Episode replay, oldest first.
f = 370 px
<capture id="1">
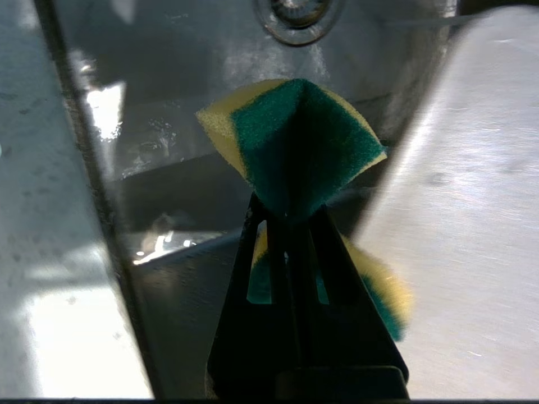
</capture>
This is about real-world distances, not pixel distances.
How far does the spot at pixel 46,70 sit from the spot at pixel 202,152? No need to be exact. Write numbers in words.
Sixteen centimetres.

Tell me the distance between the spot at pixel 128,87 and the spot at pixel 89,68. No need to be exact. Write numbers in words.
Four centimetres.

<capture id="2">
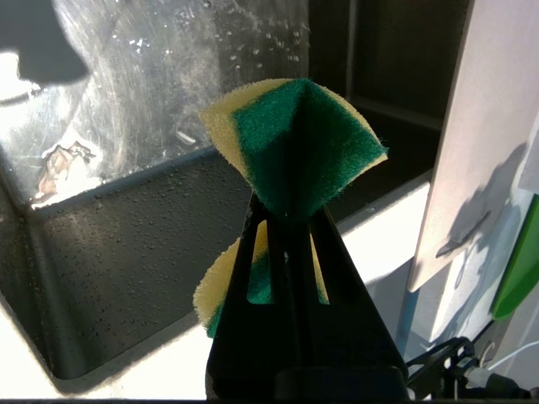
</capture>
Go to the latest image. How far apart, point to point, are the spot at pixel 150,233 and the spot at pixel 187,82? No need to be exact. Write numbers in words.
Eighteen centimetres.

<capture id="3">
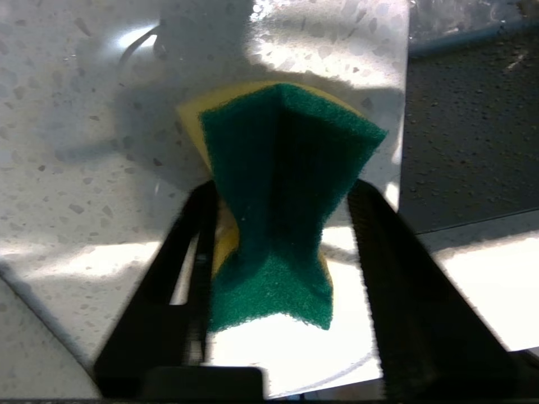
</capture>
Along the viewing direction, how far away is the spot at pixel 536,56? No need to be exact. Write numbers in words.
Twenty-eight centimetres.

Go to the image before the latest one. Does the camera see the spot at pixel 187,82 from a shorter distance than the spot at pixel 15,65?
Nope.

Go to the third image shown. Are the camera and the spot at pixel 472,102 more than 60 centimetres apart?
Nope.

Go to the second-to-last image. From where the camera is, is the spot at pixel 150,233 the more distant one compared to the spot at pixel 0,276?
Yep.

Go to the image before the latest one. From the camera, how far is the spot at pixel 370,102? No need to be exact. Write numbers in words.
Fifty-three centimetres.

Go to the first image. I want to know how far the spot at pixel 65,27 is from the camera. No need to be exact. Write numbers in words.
Thirty centimetres.

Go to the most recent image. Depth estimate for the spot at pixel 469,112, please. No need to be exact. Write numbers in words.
Twenty-five centimetres.

